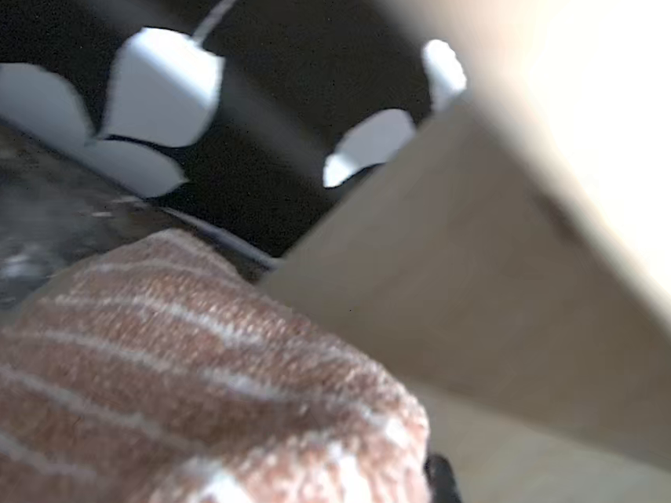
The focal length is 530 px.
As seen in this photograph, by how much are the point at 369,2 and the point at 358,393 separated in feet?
1.132

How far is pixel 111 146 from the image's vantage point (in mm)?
407

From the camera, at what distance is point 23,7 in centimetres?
33.8

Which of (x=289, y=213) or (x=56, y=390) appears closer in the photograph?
(x=56, y=390)

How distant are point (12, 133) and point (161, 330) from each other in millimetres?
319

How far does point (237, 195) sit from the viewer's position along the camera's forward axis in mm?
453

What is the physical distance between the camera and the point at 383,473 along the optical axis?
0.074 metres

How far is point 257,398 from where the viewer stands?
85mm

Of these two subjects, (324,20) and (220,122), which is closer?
(324,20)

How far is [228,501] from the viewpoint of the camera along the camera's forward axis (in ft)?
0.229

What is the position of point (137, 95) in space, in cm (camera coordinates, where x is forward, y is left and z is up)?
(38.6, 13.7, 10.5)

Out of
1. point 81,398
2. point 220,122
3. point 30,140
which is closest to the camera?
point 81,398

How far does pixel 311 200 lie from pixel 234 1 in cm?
17.3

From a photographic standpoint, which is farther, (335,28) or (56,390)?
(335,28)

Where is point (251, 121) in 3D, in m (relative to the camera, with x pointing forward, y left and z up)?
(0.415, 0.063, 0.097)

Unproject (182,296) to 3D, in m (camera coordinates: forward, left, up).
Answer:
(0.109, 0.028, -0.007)

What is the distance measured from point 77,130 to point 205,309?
342 millimetres

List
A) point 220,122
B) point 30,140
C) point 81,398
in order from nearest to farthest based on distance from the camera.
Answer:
1. point 81,398
2. point 30,140
3. point 220,122

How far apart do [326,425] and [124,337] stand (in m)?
0.046

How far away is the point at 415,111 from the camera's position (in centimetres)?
43.5

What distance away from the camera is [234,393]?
0.286 ft

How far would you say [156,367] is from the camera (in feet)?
0.317

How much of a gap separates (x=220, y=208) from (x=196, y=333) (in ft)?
1.207
